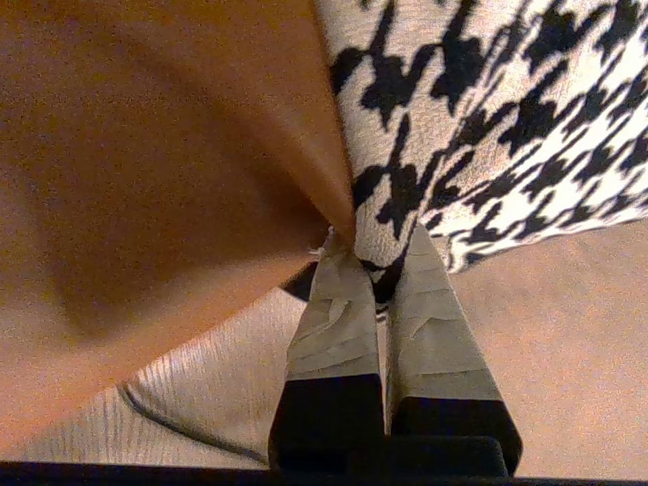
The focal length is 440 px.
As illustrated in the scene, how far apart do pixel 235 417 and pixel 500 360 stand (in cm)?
41.4

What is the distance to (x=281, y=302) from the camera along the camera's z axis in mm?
461

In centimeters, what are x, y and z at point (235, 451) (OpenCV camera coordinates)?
(-10.2, 23.9, 49.9)

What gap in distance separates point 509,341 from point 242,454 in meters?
0.424

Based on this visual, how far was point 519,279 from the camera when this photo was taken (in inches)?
24.95

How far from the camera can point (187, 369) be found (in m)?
0.442

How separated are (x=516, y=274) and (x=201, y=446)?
47.2 centimetres

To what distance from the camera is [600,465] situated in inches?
36.37

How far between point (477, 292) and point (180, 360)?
39.4 centimetres

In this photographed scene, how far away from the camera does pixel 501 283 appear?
0.618 m

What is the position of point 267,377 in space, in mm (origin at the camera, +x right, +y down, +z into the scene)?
(-63, 150, 487)

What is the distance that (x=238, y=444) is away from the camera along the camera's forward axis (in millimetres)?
500

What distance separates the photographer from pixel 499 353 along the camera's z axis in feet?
2.182

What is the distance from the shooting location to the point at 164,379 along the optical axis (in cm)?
43.2

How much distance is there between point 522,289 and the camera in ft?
2.116

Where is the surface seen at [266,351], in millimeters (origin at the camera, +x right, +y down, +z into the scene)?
(-63, 118, 477)
